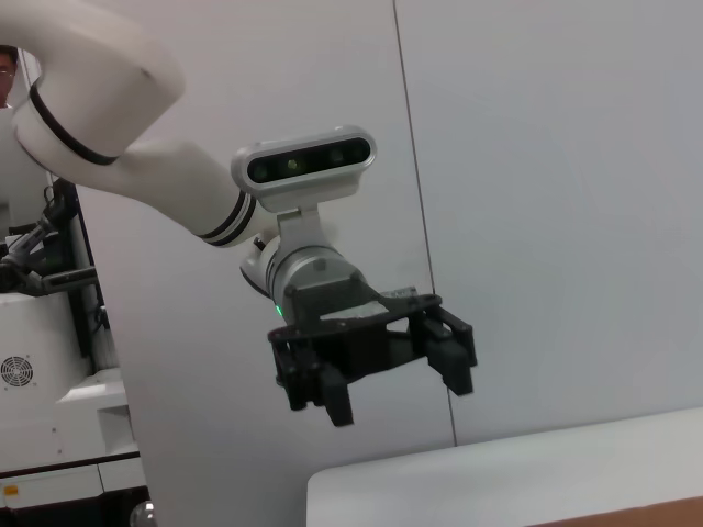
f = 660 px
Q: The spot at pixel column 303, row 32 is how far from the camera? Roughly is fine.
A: 0.72 m.
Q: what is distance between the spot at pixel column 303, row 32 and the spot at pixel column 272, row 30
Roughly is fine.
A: 0.03 m.
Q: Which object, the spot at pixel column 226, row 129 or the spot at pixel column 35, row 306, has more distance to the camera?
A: The spot at pixel column 35, row 306.
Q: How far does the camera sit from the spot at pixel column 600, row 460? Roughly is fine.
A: 0.74 m.
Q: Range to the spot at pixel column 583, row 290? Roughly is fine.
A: 0.80 m.
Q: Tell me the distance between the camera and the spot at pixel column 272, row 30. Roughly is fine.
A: 0.71 m.
